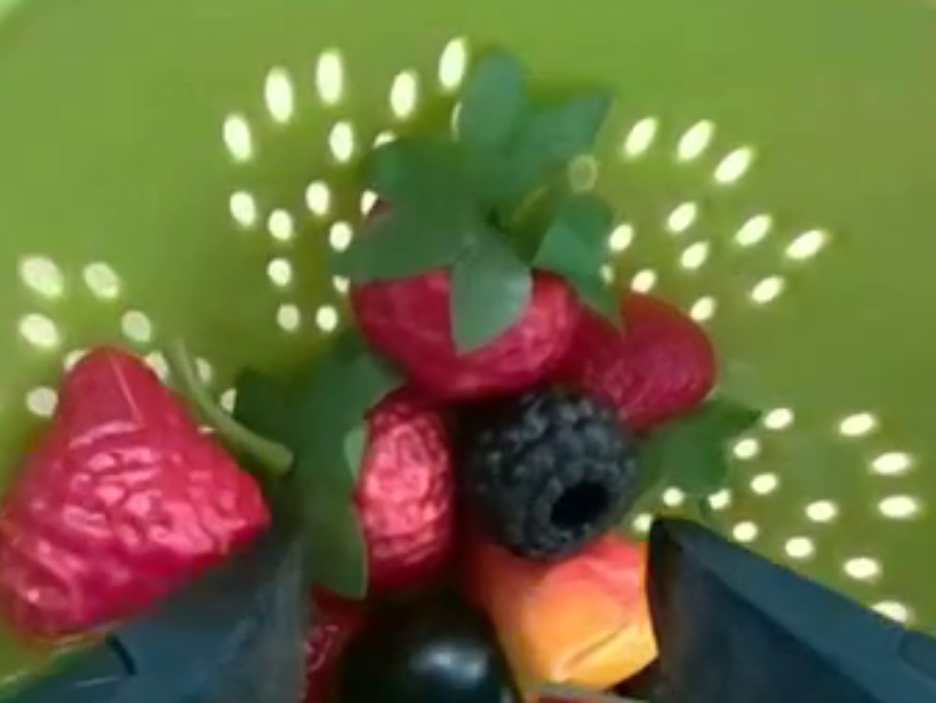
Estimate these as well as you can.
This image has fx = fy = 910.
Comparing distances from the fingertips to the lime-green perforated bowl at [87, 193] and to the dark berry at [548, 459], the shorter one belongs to the dark berry.
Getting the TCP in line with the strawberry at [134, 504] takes 4 cm left and 1 cm up.
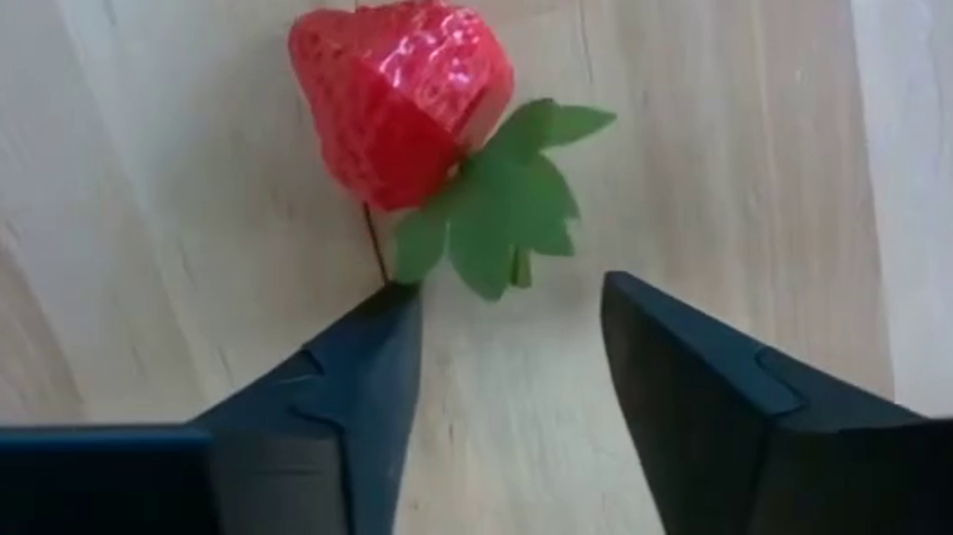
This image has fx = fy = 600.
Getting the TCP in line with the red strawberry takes 2 cm left and 5 cm up.
